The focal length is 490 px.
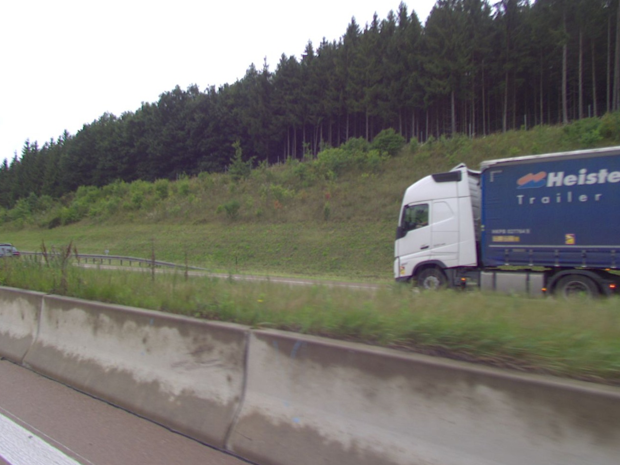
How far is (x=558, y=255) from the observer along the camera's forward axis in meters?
12.9

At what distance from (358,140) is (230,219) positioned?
16.3m

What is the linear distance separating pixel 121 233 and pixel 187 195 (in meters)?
9.50

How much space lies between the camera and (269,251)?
36.2 metres

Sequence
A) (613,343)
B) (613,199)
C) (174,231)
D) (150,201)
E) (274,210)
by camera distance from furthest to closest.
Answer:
1. (150,201)
2. (174,231)
3. (274,210)
4. (613,199)
5. (613,343)

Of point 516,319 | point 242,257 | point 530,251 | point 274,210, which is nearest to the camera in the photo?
point 516,319

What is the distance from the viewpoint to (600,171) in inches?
489

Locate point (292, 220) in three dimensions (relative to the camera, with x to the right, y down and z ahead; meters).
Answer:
(-1.61, -1.03, 41.81)

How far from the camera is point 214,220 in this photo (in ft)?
158

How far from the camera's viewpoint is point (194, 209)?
2124 inches

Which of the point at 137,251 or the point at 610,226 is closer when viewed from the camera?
the point at 610,226

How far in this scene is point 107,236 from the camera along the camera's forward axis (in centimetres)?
5634

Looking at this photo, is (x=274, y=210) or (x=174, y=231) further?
(x=174, y=231)

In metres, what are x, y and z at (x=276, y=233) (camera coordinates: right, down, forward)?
(-2.84, 0.04, 39.89)

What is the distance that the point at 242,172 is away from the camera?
61003 mm

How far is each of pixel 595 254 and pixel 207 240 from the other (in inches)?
1360

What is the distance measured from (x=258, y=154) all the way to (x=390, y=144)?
87.0ft

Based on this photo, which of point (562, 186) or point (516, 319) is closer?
point (516, 319)

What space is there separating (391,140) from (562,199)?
124 feet

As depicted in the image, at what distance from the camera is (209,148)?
7423 centimetres

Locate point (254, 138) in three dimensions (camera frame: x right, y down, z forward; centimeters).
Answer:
(-819, -1325, 7025)

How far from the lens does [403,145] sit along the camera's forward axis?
163ft

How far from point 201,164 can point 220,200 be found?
2525 centimetres
